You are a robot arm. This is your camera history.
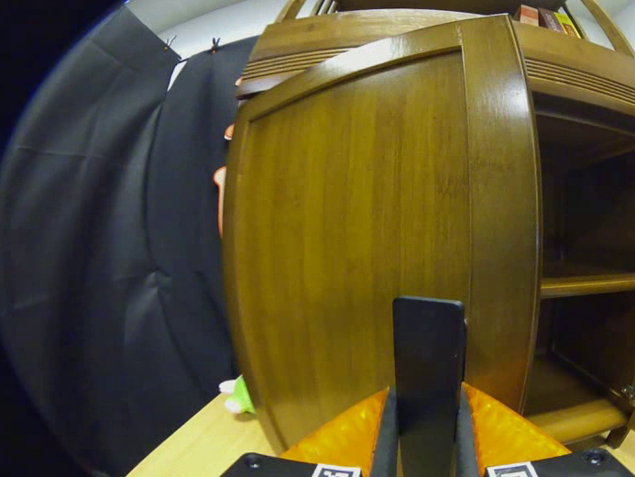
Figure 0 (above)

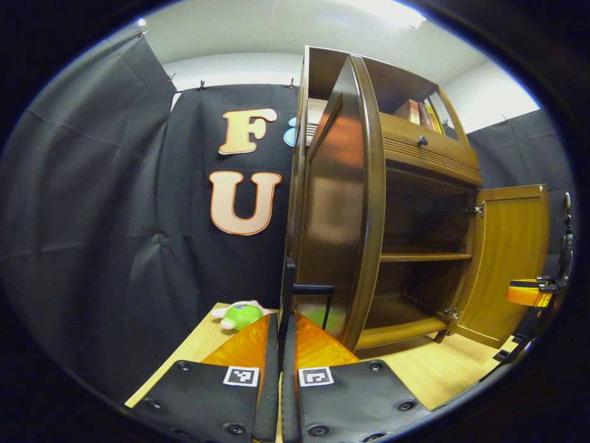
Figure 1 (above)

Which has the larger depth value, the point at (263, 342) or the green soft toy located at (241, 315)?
green soft toy located at (241, 315)
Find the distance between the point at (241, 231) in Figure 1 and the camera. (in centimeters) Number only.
83.4
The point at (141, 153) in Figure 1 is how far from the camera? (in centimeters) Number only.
61.8
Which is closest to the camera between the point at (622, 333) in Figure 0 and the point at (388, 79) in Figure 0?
point at (388, 79) in Figure 0
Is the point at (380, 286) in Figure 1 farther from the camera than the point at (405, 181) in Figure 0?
Yes.
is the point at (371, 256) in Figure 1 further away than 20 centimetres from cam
No.
